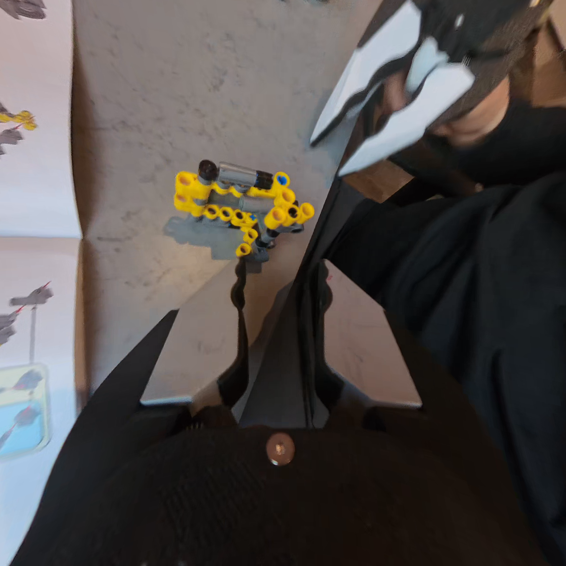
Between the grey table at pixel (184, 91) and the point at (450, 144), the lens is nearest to the grey table at pixel (184, 91).
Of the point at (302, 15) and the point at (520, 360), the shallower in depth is the point at (520, 360).
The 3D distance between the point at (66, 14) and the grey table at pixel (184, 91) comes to 62 mm.
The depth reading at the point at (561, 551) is 137 mm.
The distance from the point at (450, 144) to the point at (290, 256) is 310 mm.
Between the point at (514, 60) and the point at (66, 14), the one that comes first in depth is the point at (66, 14).
